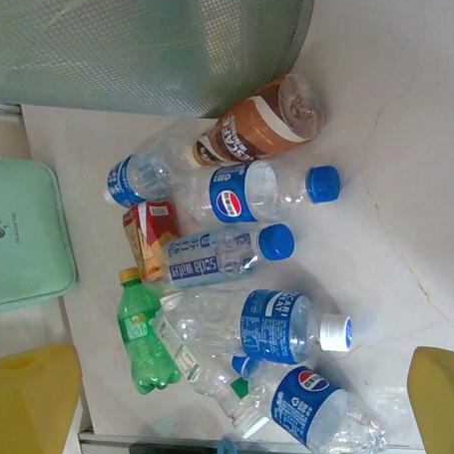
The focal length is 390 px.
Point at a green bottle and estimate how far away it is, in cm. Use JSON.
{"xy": [154, 369], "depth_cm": 48.5}
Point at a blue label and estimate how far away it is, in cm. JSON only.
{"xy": [302, 392], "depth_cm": 33.1}
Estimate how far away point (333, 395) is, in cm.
32.5
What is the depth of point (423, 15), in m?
0.29
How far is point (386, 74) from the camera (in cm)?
30.7
